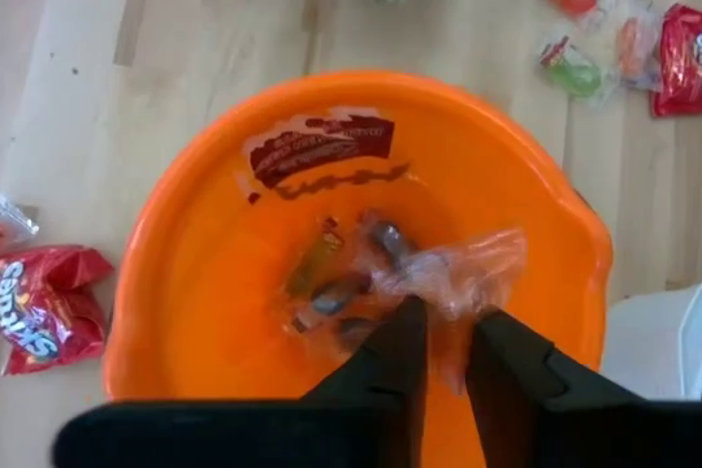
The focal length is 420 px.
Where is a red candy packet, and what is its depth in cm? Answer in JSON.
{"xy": [52, 323], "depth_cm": 22.0}
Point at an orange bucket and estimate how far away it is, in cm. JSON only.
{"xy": [433, 161], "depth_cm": 19.3}
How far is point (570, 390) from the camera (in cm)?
6.0
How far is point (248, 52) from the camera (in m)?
0.275
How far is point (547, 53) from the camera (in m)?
0.306
